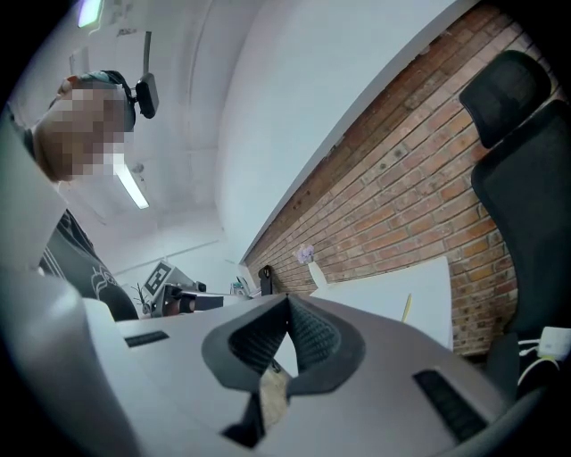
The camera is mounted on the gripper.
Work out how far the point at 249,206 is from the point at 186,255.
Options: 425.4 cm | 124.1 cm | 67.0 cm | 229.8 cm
229.8 cm
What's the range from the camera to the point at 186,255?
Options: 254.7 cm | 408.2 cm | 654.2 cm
254.7 cm
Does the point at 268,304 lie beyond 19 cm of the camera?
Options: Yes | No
No
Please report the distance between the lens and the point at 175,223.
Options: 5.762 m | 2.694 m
2.694 m
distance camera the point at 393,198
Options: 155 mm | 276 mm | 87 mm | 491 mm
491 mm
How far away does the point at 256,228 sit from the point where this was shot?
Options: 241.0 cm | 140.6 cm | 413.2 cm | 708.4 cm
140.6 cm
